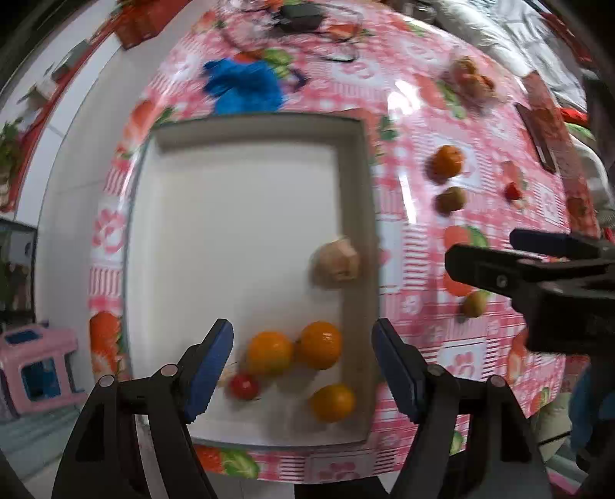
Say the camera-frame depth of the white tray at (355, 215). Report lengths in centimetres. About 20.3 centimetres
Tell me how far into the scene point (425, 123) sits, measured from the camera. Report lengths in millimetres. About 222 millimetres
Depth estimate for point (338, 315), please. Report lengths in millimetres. About 193 millimetres
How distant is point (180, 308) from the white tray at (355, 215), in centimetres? About 17.6 centimetres
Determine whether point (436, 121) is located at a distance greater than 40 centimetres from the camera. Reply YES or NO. NO
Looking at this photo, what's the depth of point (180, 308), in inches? About 7.3 inches
